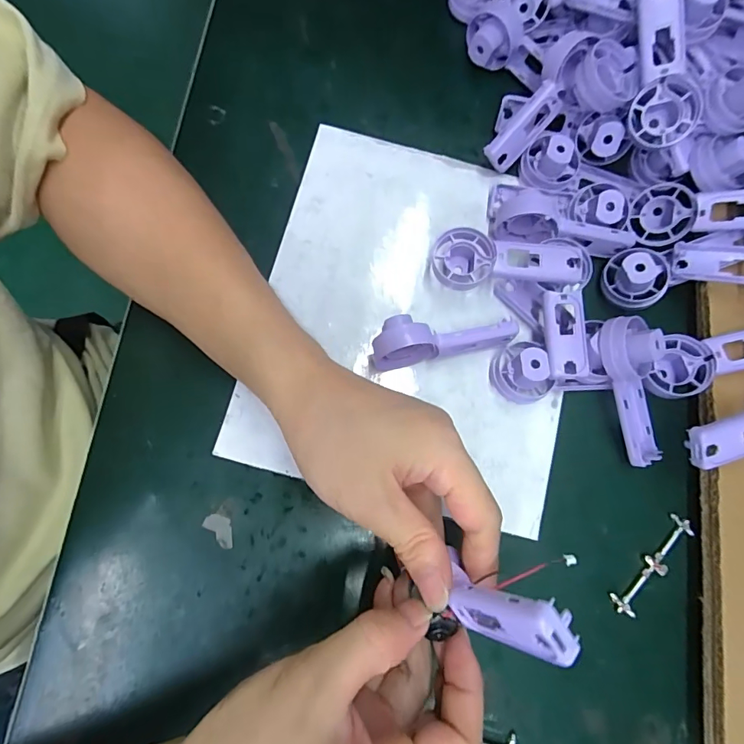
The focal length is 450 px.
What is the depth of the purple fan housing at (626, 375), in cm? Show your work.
Endpoints: (633, 316), (633, 466)
True size ≈ 9.4 cm
Size in the image = 466 - 316 = 150 px
Distance = focal length * true size / size in the image = 450 * 9.4 / 150 = 28.2 cm
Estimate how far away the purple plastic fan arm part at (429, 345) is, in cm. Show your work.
Endpoints: (369, 356), (517, 324)
True size ≈ 9.7 cm
Size in the image = sqrt((517 - 369)^2 + (356 - 324)^2) = 151 px
Distance = focal length * true size / size in the image = 450 * 9.7 / 151 = 28.9 cm
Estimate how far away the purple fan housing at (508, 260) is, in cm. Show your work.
Endpoints: (429, 259), (585, 259)
True size ≈ 10.3 cm
Size in the image = 585 - 429 = 156 px
Distance = focal length * true size / size in the image = 450 * 10.3 / 156 = 29.7 cm
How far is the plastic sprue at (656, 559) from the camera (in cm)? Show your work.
Endpoints: (685, 518), (617, 613)
True size ≈ 7.3 cm
Size in the image = sqrt((685 - 617)^2 + (613 - 518)^2) = 117 px
Distance = focal length * true size / size in the image = 450 * 7.3 / 117 = 28.1 cm
